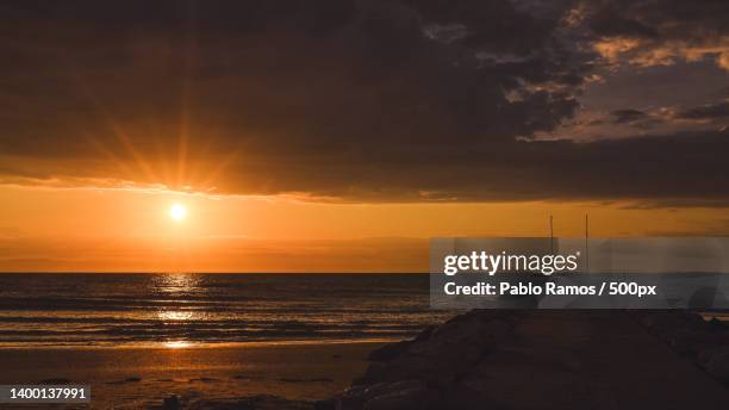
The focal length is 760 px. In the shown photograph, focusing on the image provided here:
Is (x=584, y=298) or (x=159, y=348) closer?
(x=159, y=348)

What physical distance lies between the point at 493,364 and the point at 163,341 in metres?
19.7

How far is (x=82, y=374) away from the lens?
19469 mm

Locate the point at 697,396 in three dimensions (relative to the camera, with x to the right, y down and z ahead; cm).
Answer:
(505, 290, 1152)

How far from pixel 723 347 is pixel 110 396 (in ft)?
40.1

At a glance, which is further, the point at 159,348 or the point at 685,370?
the point at 159,348

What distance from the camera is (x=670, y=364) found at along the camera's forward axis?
603 inches

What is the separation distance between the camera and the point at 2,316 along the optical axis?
49.3m

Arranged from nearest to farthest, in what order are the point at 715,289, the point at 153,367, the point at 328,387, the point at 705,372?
the point at 705,372, the point at 328,387, the point at 153,367, the point at 715,289

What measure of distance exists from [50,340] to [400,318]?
23.0m

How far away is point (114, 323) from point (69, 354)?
64.6ft

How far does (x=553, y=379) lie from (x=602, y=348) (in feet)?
18.2

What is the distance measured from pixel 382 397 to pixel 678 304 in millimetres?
45543

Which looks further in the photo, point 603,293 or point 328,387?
point 603,293

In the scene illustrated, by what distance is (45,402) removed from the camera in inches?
579

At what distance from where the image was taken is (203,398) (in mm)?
15258

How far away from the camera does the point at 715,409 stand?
1045 centimetres

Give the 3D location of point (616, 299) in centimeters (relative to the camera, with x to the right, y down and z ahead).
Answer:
(1425, 535, 4297)

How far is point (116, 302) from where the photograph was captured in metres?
68.8

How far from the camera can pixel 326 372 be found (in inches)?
779

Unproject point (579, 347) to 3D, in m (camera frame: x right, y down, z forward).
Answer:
(5.14, 3.40, 18.17)

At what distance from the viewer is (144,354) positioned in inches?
982

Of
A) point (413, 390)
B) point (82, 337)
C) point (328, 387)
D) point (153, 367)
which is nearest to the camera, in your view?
point (413, 390)
